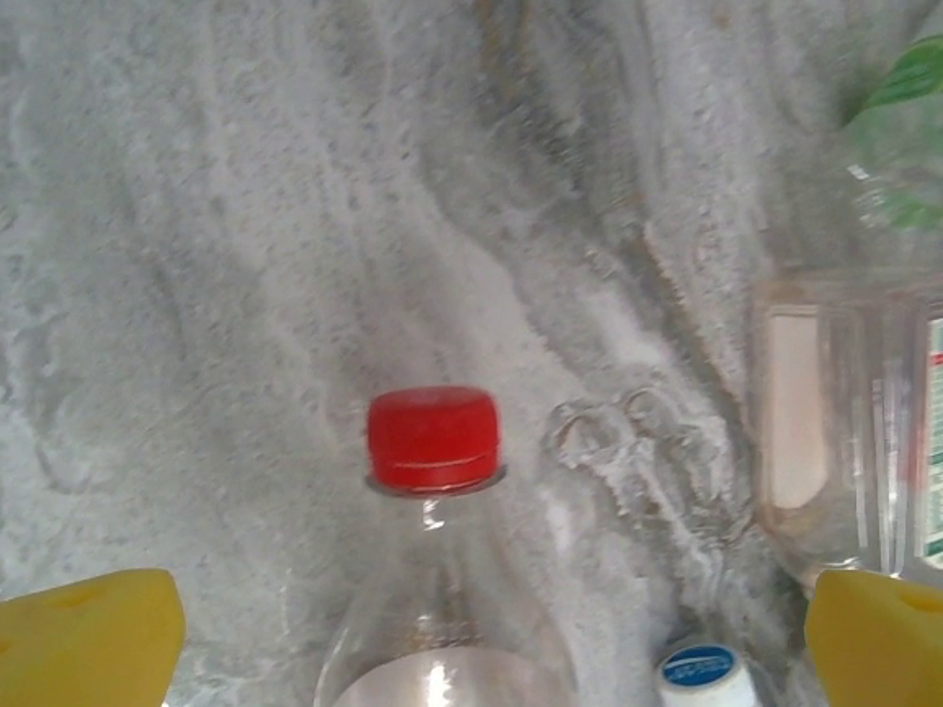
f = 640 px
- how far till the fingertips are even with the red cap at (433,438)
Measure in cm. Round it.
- roughly 5 centimeters
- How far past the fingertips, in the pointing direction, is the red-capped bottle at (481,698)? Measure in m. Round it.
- roughly 0.04 meters
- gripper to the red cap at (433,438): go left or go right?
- left
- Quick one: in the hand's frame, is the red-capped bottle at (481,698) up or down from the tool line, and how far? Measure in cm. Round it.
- down: 7 centimeters
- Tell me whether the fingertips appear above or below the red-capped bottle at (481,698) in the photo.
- above
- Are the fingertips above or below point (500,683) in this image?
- above
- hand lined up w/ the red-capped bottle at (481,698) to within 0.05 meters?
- no
